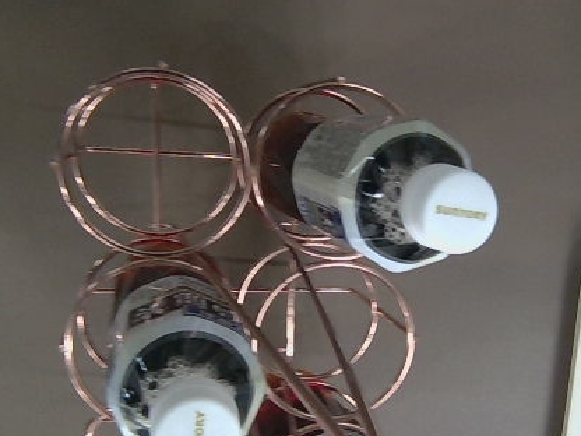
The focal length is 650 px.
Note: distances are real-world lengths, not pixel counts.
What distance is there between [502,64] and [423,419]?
270mm

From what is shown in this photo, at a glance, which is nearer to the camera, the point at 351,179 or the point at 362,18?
the point at 351,179

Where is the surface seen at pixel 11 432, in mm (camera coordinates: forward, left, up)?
(460, 197, -152)

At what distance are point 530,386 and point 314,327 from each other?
0.18m

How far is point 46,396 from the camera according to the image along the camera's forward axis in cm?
46.1

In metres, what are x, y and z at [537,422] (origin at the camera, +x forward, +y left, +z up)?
(0.497, -0.194, -0.161)

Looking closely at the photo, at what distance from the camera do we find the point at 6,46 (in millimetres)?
436

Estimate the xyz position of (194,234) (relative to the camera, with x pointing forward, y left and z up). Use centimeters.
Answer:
(45.7, 6.7, -1.1)

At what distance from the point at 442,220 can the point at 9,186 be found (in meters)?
0.32

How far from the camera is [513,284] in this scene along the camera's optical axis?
1.588ft

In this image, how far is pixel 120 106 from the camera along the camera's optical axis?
44.6 cm

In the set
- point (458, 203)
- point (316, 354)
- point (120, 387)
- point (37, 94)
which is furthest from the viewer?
point (316, 354)

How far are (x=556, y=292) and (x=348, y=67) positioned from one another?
0.23m

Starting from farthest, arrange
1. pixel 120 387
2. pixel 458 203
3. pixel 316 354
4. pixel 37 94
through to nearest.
pixel 316 354, pixel 37 94, pixel 120 387, pixel 458 203

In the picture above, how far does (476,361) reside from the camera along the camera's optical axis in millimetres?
488

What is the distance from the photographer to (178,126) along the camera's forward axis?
17.75 inches

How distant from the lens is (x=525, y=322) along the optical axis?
488 mm

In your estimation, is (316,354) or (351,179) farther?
(316,354)

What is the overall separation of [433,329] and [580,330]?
114 millimetres

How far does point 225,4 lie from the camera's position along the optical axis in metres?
0.45

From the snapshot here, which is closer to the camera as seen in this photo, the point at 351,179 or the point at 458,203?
the point at 458,203

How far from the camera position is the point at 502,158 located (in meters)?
0.47

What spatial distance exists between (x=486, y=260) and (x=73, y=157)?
11.96 inches
